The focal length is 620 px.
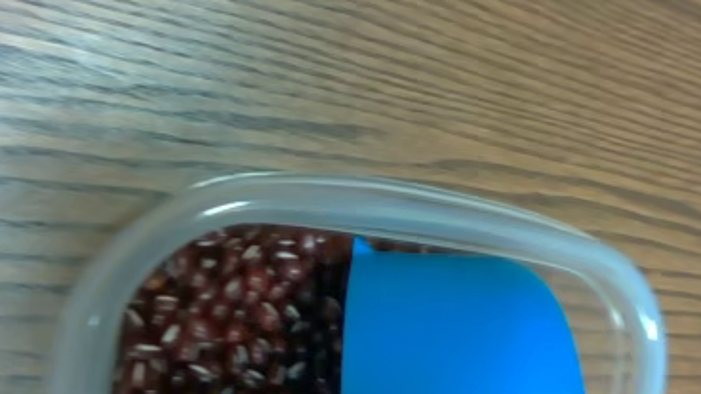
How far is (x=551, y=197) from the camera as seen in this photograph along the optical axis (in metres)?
0.245

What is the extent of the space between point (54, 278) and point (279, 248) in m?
0.075

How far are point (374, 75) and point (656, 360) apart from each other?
125mm

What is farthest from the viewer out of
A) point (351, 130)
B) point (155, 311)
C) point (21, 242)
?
point (351, 130)

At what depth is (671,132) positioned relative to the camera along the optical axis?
26.9 cm

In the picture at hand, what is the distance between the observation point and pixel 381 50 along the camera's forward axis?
0.215 m

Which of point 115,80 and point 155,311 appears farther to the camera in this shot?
point 115,80

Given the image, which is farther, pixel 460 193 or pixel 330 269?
pixel 460 193

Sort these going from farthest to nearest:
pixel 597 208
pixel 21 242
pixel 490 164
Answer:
pixel 597 208 → pixel 490 164 → pixel 21 242

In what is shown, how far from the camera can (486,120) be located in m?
0.233

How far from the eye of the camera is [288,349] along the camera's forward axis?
0.494ft

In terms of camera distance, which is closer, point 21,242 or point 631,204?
point 21,242

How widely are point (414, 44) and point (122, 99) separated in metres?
0.099

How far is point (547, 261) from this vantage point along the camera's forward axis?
166mm

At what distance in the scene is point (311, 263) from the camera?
0.153 meters

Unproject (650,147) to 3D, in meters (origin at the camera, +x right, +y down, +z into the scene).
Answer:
(0.128, -0.021, 0.265)

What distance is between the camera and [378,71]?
0.215m

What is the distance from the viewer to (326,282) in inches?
6.06

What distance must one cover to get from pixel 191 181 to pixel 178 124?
1.8cm

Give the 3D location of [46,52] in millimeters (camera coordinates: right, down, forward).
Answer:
(-85, -40, 175)

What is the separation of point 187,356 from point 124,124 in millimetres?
77

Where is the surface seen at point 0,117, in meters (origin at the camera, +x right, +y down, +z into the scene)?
(-0.096, -0.022, 0.171)

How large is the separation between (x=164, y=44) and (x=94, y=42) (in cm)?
2.0
